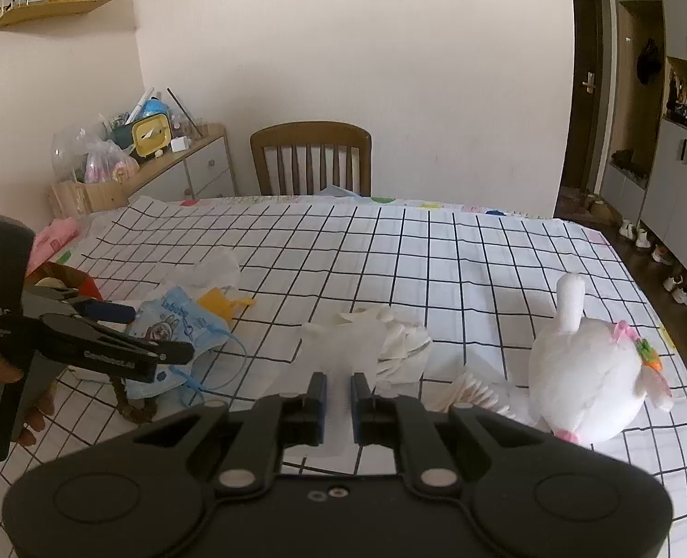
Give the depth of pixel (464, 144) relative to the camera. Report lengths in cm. Roughly 108.0 centimeters from the viewpoint.
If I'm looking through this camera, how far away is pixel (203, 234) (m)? Around 0.510 meters.
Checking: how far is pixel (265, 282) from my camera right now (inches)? Maybe 15.7 inches.
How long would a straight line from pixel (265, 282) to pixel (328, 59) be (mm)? They're about 941 millimeters apart.
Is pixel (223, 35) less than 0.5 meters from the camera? nope
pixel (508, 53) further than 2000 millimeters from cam nope
